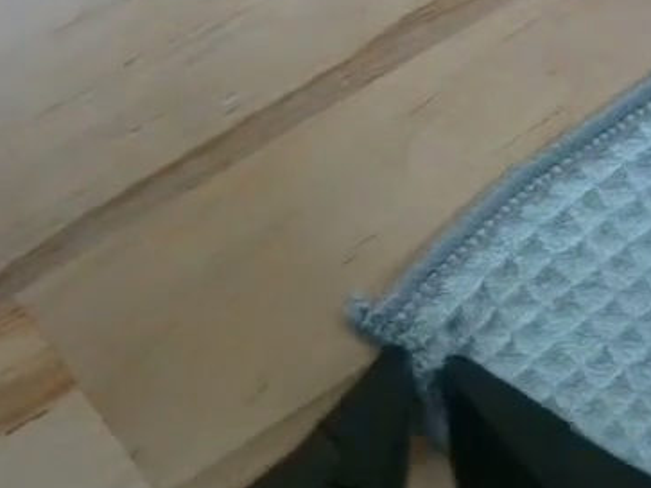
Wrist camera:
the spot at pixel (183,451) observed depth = 102 millimeters
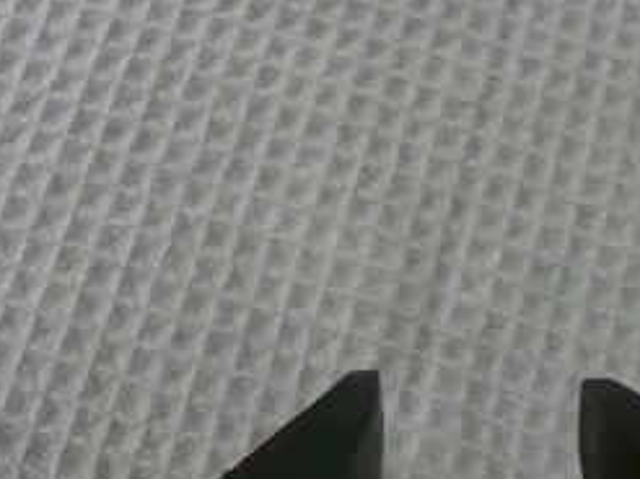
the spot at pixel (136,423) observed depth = 166 millimeters
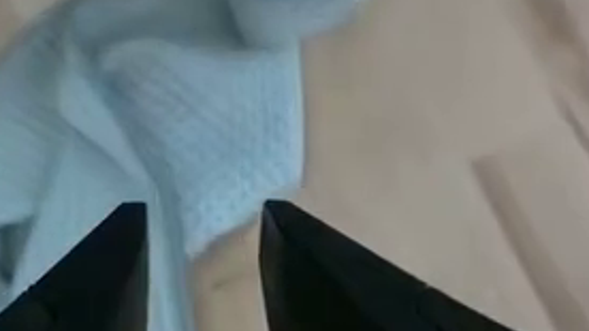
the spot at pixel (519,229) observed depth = 303 millimeters
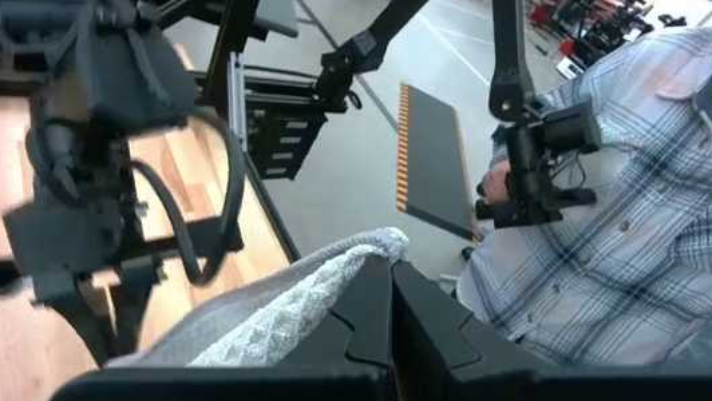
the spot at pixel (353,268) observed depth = 107 millimeters
